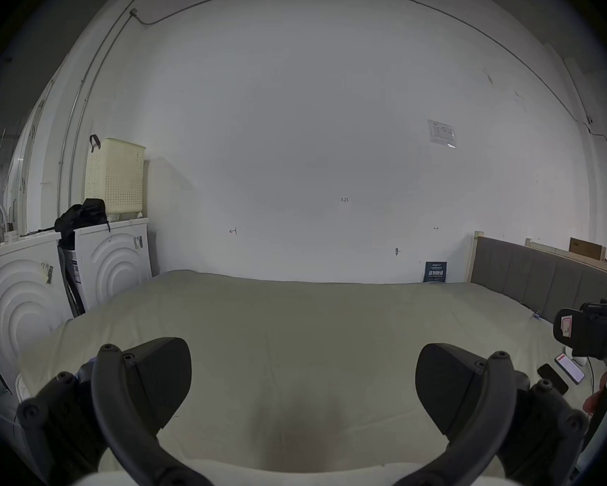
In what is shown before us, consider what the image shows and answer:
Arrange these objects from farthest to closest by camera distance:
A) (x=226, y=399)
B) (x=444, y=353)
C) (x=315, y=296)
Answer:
(x=315, y=296) → (x=226, y=399) → (x=444, y=353)

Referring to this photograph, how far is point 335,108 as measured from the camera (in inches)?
39.15

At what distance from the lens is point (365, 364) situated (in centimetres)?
44.4

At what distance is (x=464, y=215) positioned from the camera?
1.057 meters

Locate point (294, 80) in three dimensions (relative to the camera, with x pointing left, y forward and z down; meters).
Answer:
(0.055, 0.968, -0.992)

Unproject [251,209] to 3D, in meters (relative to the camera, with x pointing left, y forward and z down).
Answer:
(0.297, 1.110, -0.188)

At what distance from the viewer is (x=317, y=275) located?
3.780ft

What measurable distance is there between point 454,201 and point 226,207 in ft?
4.712

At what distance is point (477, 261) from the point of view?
970 millimetres

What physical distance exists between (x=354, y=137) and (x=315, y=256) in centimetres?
71.6

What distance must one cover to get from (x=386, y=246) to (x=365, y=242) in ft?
0.435

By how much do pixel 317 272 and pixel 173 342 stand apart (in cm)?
109.4

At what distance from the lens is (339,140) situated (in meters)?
1.029

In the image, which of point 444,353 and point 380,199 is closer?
point 444,353

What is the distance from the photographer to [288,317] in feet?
2.276

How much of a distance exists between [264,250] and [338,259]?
43.1cm

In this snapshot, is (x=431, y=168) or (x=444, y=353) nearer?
(x=444, y=353)

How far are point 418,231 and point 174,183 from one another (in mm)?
1570

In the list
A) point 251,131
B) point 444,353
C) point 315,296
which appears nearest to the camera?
point 444,353

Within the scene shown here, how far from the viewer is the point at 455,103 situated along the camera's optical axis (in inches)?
36.64

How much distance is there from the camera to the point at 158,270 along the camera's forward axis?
1204 mm

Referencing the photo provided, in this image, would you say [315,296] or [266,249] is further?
[266,249]

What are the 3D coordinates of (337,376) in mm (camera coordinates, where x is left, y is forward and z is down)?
(-81, 408, 318)
